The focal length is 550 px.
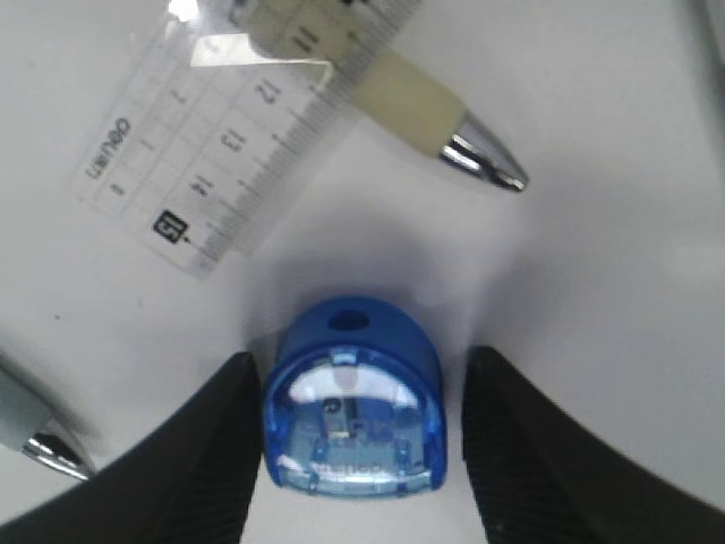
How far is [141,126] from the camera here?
0.303ft

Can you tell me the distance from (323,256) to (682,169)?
6.7 centimetres

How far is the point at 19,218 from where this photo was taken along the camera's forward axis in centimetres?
11.3

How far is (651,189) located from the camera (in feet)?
0.33

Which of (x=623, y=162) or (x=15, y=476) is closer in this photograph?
(x=623, y=162)

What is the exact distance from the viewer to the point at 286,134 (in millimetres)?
91

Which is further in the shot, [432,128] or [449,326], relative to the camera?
[449,326]

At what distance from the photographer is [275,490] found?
5.48 inches

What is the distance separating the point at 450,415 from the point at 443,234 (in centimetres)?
4.4

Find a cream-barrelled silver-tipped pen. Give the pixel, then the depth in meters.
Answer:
[436, 119], 0.089 meters

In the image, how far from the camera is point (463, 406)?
11.9 centimetres

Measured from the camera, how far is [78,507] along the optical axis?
67mm

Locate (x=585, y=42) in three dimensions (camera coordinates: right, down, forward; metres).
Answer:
(0.036, -0.034, 0.092)

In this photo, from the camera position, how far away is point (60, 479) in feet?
0.47

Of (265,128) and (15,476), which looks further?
(15,476)

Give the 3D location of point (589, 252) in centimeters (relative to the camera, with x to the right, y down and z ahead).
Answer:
(4.3, 0.0, 10.7)

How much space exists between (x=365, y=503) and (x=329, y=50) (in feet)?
0.35

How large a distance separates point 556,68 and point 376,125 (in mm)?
32
